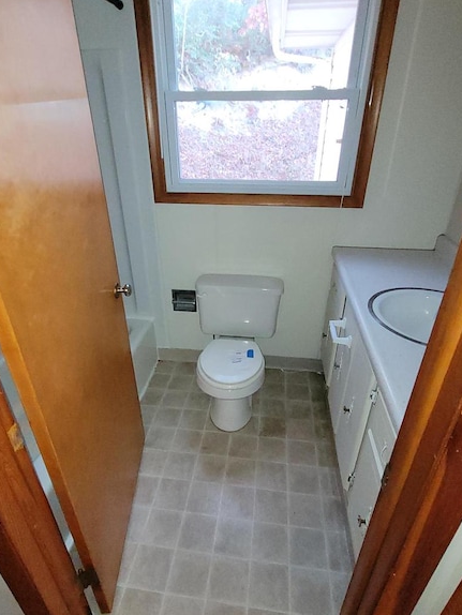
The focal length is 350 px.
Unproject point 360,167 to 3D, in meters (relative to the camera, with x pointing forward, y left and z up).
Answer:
(1.79, -0.66, 0.71)

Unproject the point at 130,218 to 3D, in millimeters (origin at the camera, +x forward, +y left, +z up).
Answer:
(2113, 598, 533)

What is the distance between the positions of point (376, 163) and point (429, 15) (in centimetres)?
59

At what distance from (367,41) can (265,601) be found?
7.62ft

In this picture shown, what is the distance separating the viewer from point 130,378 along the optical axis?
150 cm

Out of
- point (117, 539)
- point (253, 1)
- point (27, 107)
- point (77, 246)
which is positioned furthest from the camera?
point (253, 1)

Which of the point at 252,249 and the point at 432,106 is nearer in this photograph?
the point at 432,106

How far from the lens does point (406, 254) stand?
6.16 ft

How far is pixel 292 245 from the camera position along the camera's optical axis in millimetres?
2014

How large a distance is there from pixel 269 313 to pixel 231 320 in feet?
0.76

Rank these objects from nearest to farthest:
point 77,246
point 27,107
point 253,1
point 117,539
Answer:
point 27,107 < point 77,246 < point 117,539 < point 253,1

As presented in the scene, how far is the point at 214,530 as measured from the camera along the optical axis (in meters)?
1.47

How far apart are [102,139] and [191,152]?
0.48 meters

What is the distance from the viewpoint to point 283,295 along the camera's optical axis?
2.17 meters

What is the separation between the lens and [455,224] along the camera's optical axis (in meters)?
1.75

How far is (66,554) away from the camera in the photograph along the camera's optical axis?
99 centimetres

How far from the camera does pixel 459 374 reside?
0.45 meters

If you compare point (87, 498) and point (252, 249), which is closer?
point (87, 498)

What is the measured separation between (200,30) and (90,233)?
1274 millimetres

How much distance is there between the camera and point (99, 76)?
1795 millimetres

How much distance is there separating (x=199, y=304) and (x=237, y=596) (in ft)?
4.38

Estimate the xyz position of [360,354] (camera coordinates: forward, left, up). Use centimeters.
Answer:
(133, -49, -18)

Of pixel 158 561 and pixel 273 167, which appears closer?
pixel 158 561
